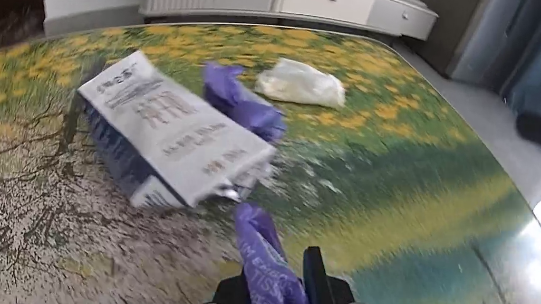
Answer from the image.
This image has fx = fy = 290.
which direction in depth does the crumpled purple tissue wrapper travel to get to the crumpled white bag at (300, 81): farther from the camera or closer to it?
=> Farther.
Picture-wise, is the crumpled white bag at (300, 81) up or down from the crumpled purple tissue wrapper?
=> Up.
